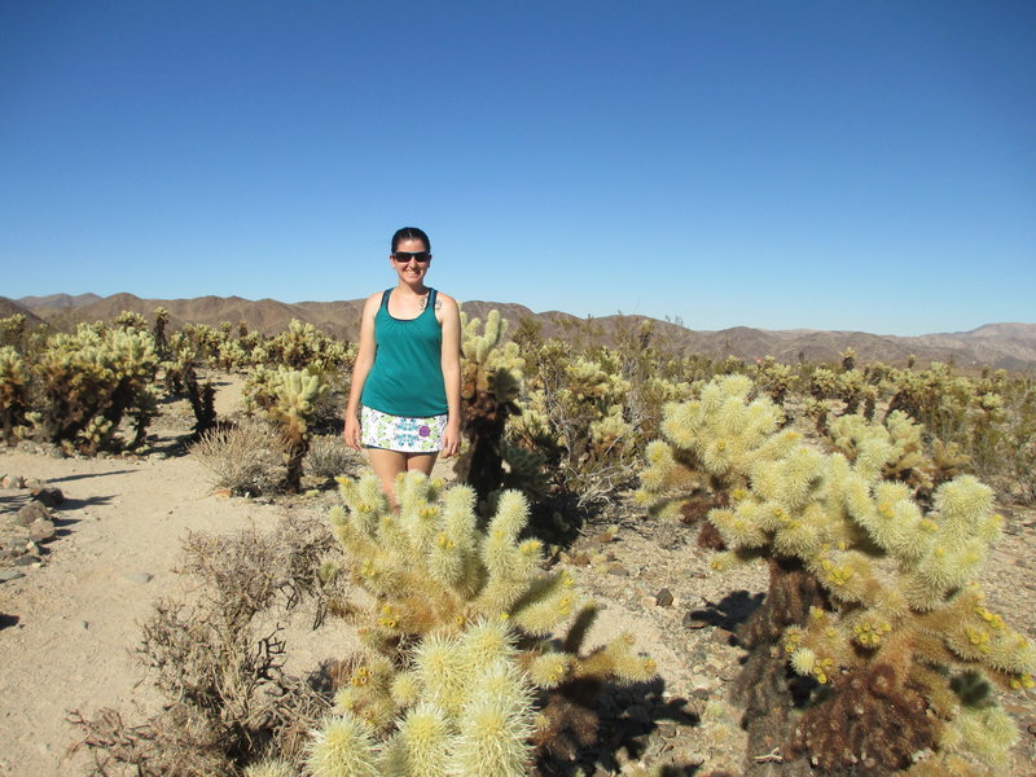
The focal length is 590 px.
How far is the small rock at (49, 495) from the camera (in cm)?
568.9
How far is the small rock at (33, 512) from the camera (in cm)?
498.8
